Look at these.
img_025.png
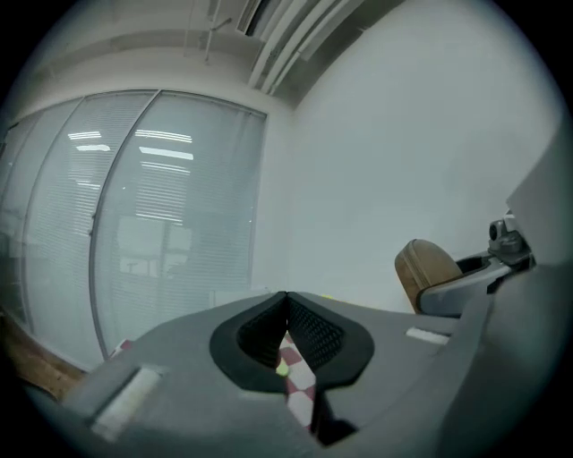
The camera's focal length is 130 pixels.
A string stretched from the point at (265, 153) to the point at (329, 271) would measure 98.7 centimetres.
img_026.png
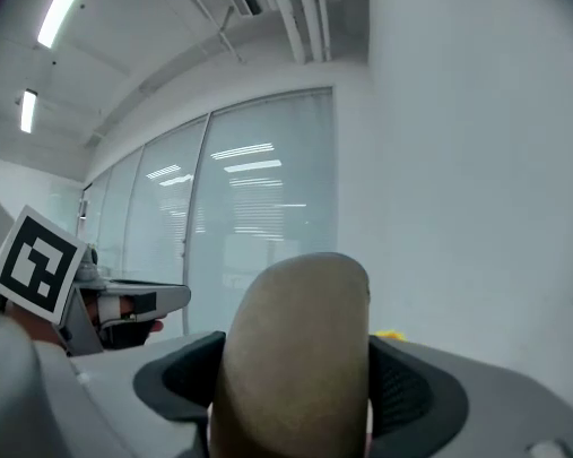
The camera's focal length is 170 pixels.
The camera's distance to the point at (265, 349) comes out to 6.0 centimetres.
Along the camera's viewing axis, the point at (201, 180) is 128.8 centimetres out.
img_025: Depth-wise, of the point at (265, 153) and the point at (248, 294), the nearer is the point at (248, 294).
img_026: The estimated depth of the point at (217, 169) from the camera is 125.9 centimetres.
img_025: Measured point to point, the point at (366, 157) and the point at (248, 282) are 95.2 centimetres apart.
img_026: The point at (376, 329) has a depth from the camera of 73.4 centimetres.
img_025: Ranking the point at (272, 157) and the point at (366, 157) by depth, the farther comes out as the point at (272, 157).
